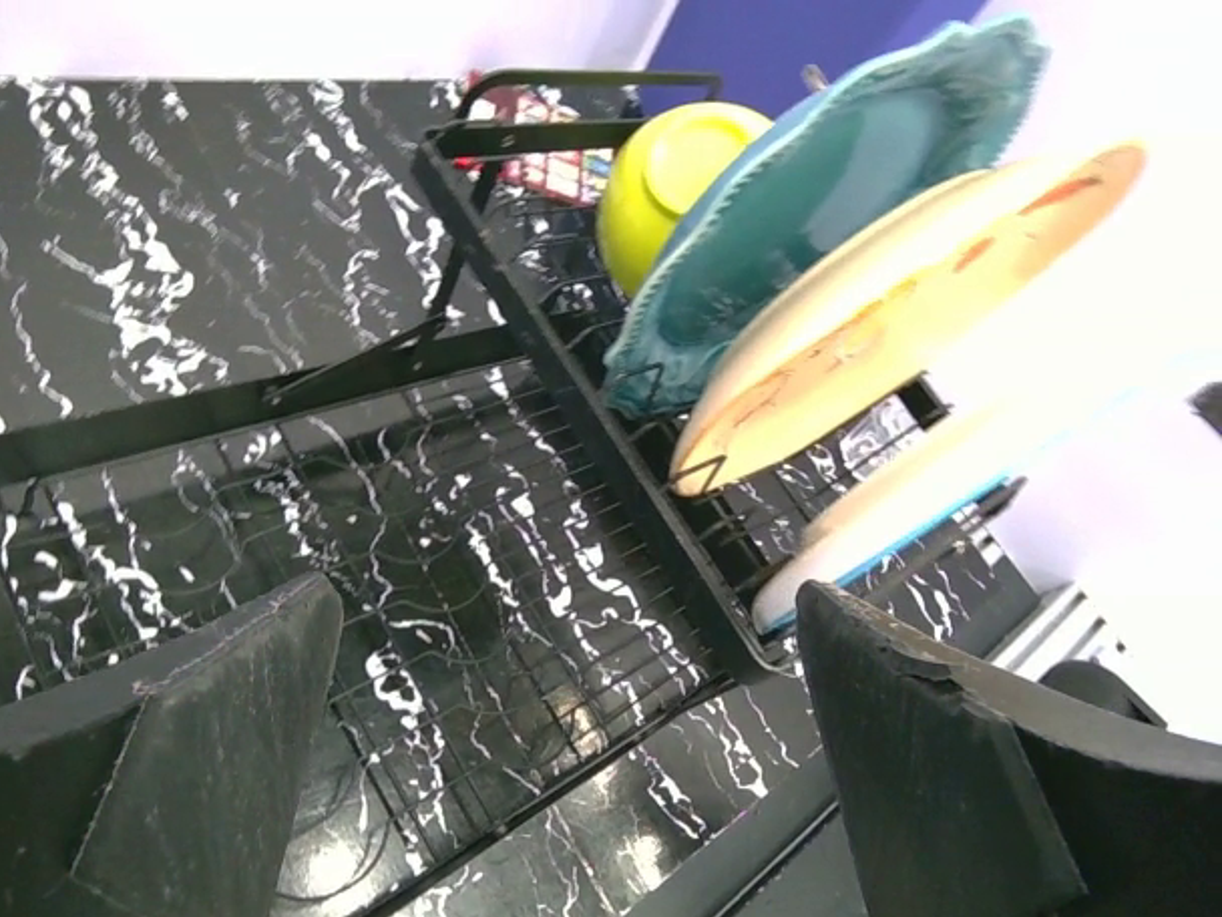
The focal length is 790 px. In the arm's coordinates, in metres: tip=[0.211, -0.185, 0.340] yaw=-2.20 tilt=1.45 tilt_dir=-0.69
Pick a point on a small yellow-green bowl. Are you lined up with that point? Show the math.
Small yellow-green bowl: pixel (670, 177)
Where the gripper would land if lowered straight down: (319, 840)
Offset right in the image ~ 0.072 m
Offset up in the image ~ 0.246 m
Image right, in the arm's axes = (cos(yaw), sin(yaw)) = (cos(-2.20), sin(-2.20)) = (-0.589, -0.808)
Image up, in the arm's axes = (-sin(yaw), cos(yaw)) = (0.808, -0.589)
Move = offset right * image right + offset up * image up = 0.072 * (-0.589, -0.808) + 0.246 * (0.808, -0.589) = (0.156, -0.203) m
Goal = tip + move = (0.211, -0.185) + (0.156, -0.203) = (0.367, -0.388) m
Length of the move = sqrt(0.156**2 + (-0.203)**2) = 0.256 m
Lined up (within 0.02 m)? 0.256 >= 0.02, so no
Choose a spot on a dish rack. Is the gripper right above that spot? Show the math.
Dish rack: pixel (539, 332)
Where the gripper would land if lowered straight down: (319, 840)
Offset right in the image ~ 0.021 m
Offset up in the image ~ 0.149 m
Image right, in the arm's axes = (cos(yaw), sin(yaw)) = (cos(-2.20), sin(-2.20)) = (-0.589, -0.808)
Image up, in the arm's axes = (-sin(yaw), cos(yaw)) = (0.808, -0.589)
Move = offset right * image right + offset up * image up = 0.021 * (-0.589, -0.808) + 0.149 * (0.808, -0.589) = (0.108, -0.105) m
Goal = tip + move = (0.211, -0.185) + (0.108, -0.105) = (0.319, -0.290) m
Length of the move = sqrt(0.108**2 + (-0.105)**2) = 0.151 m
Lined up (within 0.02 m)? 0.151 >= 0.02, so no
